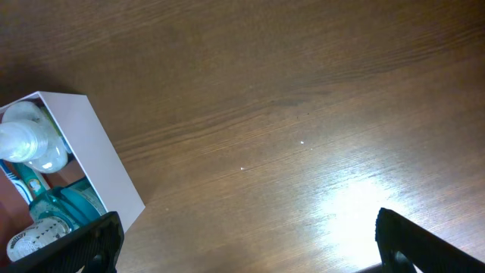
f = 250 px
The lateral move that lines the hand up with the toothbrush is twelve inches left.
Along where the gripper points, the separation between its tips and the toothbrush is eight inches.
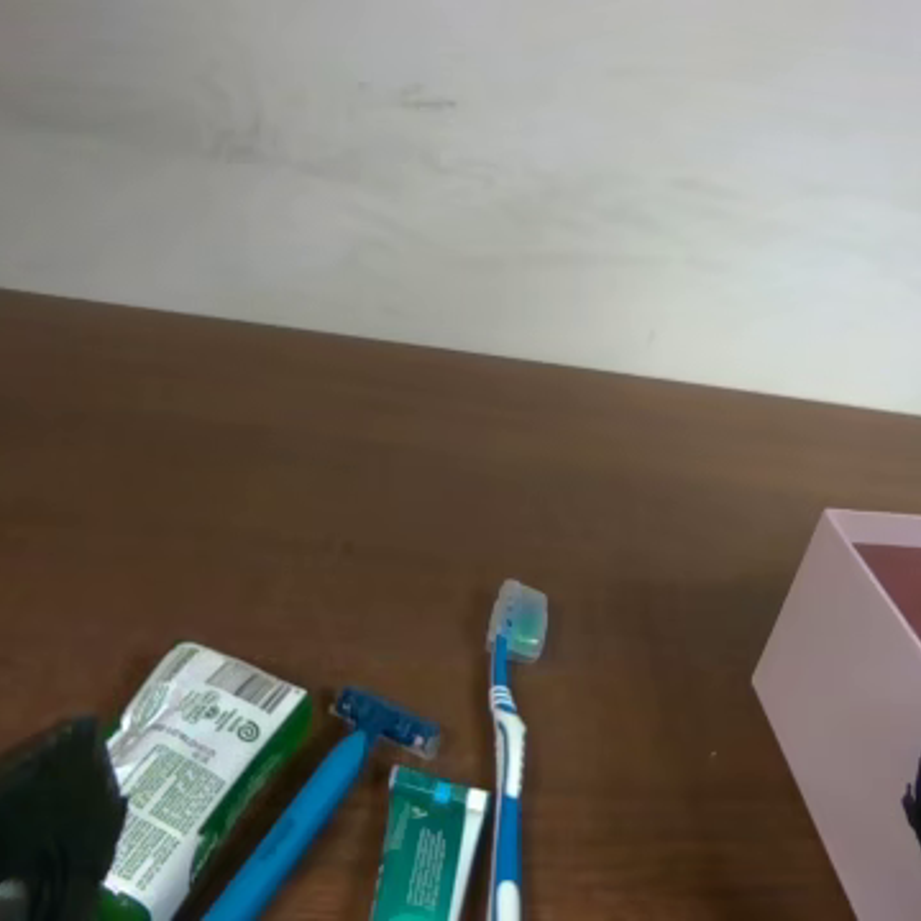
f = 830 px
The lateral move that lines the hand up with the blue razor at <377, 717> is two inches left.
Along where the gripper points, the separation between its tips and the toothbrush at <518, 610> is nine inches.
